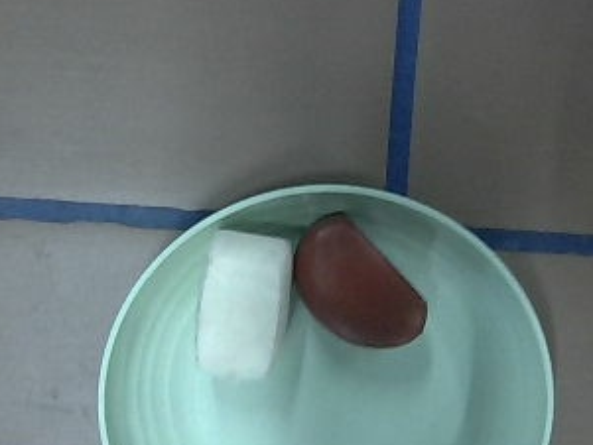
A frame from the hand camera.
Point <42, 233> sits 41.5 centimetres from the camera.
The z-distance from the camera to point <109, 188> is 41.3 centimetres.
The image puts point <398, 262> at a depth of 41.2 centimetres.
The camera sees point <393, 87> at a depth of 41.0 centimetres.
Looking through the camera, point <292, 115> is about 41.1 centimetres away.
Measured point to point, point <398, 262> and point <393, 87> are 7.8 centimetres apart.
